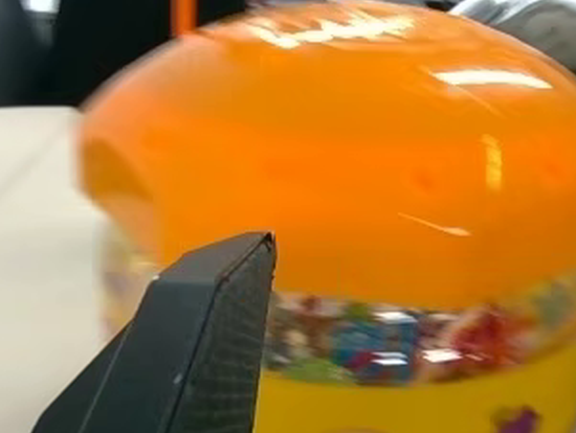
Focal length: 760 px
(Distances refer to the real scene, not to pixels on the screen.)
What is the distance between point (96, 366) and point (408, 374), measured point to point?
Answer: About 9 cm
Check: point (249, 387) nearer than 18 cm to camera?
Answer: Yes
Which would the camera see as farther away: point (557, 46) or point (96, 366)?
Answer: Point (557, 46)
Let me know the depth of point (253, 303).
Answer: About 9 cm
